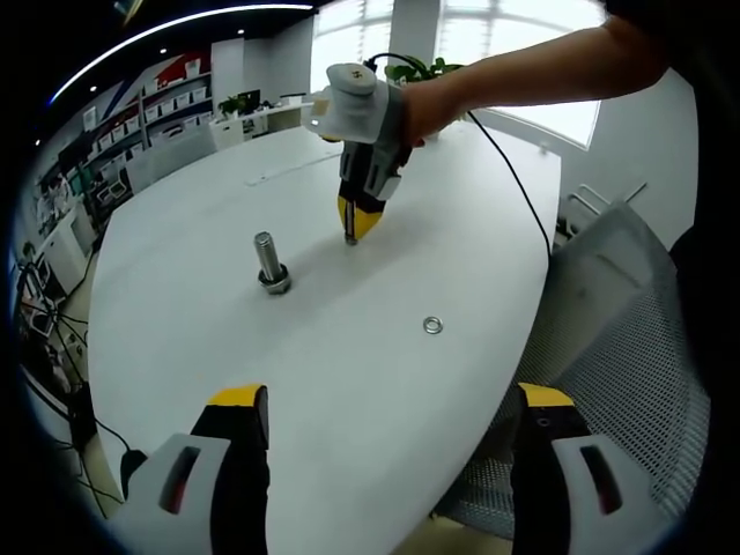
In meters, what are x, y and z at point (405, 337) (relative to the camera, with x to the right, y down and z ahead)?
(0.022, 0.050, 0.222)

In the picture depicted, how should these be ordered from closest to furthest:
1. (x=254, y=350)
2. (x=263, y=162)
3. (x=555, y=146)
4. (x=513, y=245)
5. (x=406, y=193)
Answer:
(x=254, y=350)
(x=513, y=245)
(x=406, y=193)
(x=263, y=162)
(x=555, y=146)

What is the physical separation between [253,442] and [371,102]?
8.83 inches

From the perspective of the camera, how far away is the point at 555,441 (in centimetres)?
5.6

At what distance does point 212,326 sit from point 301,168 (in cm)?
45.2

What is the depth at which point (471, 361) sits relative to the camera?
20.5 centimetres

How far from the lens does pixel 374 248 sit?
1.026 ft

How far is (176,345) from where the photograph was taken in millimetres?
186

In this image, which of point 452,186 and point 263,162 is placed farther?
point 263,162

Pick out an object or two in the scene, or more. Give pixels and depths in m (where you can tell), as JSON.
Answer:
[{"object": "thin silver ring washer", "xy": [433, 325]}, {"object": "white counter", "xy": [382, 380], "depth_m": 0.190}]

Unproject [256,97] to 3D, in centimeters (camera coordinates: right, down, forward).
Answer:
(-163.1, -241.0, 217.8)

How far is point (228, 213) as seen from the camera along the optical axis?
1.216 feet

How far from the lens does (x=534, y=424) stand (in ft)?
0.231

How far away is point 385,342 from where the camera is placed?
216mm

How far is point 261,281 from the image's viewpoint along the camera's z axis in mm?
236

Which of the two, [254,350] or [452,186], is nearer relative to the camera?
[254,350]

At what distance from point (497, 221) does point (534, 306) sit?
19.8 cm

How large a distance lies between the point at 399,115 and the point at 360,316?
198 millimetres
